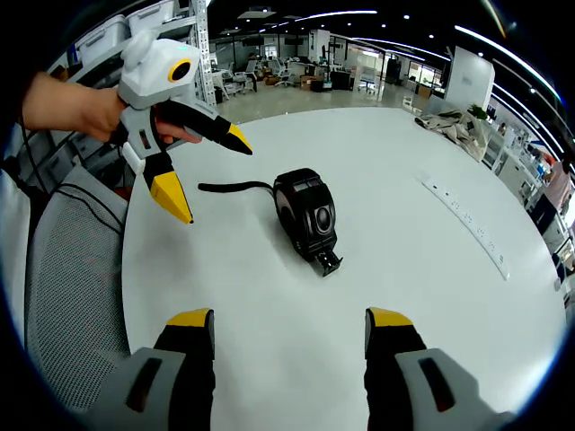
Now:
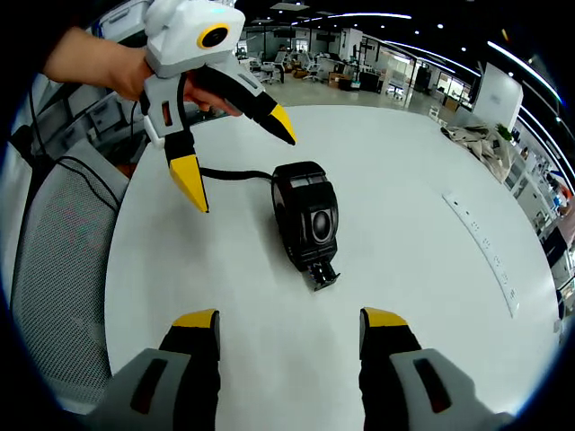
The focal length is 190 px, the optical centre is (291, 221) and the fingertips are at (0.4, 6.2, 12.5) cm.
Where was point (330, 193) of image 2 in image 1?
[327, 192]
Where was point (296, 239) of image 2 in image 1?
[303, 233]
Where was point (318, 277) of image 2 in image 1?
[324, 263]
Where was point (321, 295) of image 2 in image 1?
[329, 280]
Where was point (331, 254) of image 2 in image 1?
[332, 243]
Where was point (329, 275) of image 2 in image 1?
[333, 260]
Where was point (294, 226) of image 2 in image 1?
[299, 223]
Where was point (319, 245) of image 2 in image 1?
[323, 236]
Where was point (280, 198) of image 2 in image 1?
[285, 202]
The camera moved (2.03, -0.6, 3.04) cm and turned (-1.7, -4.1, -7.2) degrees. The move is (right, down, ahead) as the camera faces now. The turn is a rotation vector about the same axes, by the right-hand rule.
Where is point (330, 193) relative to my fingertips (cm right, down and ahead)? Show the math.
Match in image 1: (327, 192)
Lens distortion: small
Corrected for the turn = (327, 192) rotated by (1.7, 4.1, 7.2) degrees = (345, 191)
Disparity in x = 345 − 330 = 15 px
Pixels from centre = 345 − 291 = 54 px
Depth = (focal length × move right − pixels from centre × move ahead) ÷ disparity = (190 × 2.03 − 54 × 3.04) ÷ 15 = (385.7 − 164.16) ÷ 15 = 221.54 ÷ 15 = 14.8 cm
Right of the camera = (x − centre x) × depth ÷ focal length = (330 − 291) × 14.8 ÷ 190 = 3.0 cm
Down from the camera = (y − centre y) × depth ÷ focal length = (193 − 221) × 14.8 ÷ 190 = -2.2 cm
From the fingertips = (right, down, depth) − fingertips = (3.0, -2.2, 14.8) − (0.4, 6.2, 12.5) = (2.6, -8.4, 2.3) cm
Would the fingertips close on that exact spot? no
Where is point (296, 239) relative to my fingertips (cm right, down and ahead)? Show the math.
Match in image 1: (303, 233)
Lens distortion: small
Corrected for the turn = (303, 233) rotated by (1.7, 4.1, 7.2) degrees = (315, 230)
Disparity in x = 315 − 296 = 19 px
Pixels from centre = 315 − 291 = 24 px
Depth = (focal length × move right − pixels from centre × move ahead) ÷ disparity = (190 × 2.03 − 24 × 3.04) ÷ 19 = (385.7 − 72.96) ÷ 19 = 312.74 ÷ 19 = 16.5 cm
Right of the camera = (x − centre x) × depth ÷ focal length = (296 − 291) × 16.5 ÷ 190 = 0.4 cm
Down from the camera = (y − centre y) × depth ÷ focal length = (239 − 221) × 16.5 ÷ 190 = 1.6 cm
From the fingertips = (right, down, depth) − fingertips = (0.4, 1.6, 16.5) − (0.4, 6.2, 12.5) = (0.0, -4.6, 4.0) cm
Would the fingertips close on that exact spot? no
